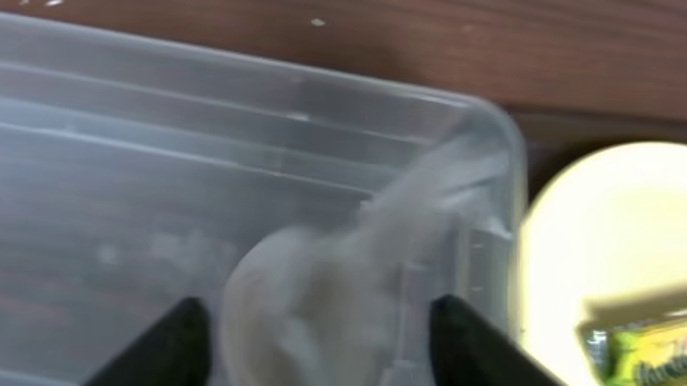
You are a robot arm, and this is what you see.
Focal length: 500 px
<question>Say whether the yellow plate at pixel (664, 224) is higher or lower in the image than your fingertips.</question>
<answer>The yellow plate at pixel (664, 224) is higher in the image.</answer>
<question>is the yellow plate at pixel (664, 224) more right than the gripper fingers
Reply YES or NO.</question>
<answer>YES</answer>
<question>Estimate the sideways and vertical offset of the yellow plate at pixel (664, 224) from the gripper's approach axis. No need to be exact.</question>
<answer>Go 19 cm right and 8 cm down.</answer>
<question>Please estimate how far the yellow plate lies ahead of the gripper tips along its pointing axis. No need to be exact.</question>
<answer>15 cm along the approach axis.</answer>
